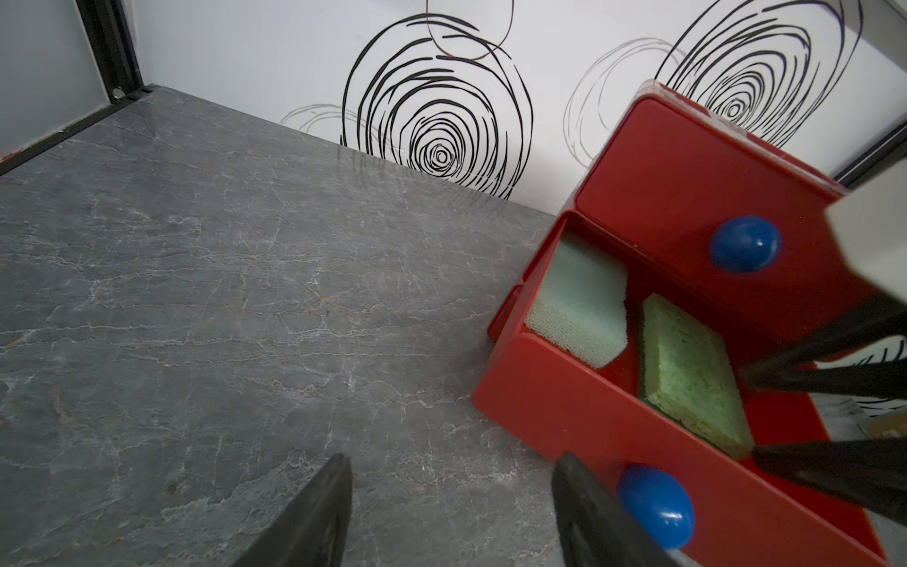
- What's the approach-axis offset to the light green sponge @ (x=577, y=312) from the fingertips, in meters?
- 0.131 meters
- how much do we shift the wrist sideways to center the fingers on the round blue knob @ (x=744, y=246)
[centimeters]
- Right: 16.2 centimeters
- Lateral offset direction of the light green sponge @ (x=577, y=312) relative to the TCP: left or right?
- Right
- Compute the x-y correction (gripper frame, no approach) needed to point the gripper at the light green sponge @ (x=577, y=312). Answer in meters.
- Right: 0.090 meters, down: 0.029 meters
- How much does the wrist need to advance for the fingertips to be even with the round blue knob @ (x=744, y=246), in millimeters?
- 102 millimeters
